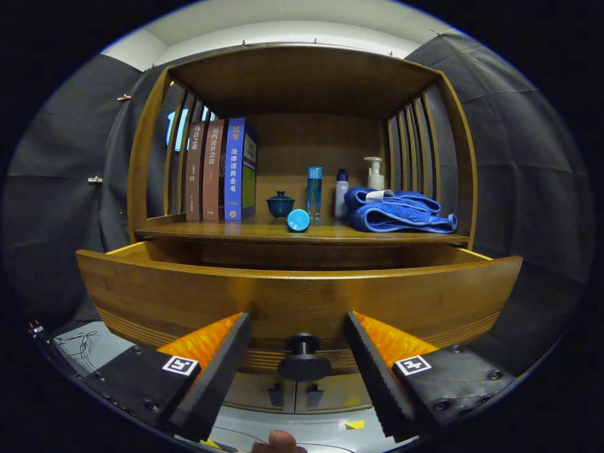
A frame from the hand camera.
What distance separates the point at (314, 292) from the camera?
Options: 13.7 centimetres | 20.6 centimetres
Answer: 13.7 centimetres
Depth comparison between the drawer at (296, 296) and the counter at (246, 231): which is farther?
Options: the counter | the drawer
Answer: the counter
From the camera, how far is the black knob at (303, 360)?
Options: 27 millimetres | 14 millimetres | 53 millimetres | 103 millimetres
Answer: 103 millimetres
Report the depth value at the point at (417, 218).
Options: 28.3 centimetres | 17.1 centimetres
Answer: 28.3 centimetres
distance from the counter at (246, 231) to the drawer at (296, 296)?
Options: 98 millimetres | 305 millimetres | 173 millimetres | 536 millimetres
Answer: 173 millimetres
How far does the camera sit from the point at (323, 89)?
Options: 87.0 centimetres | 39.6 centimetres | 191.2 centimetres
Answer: 39.6 centimetres
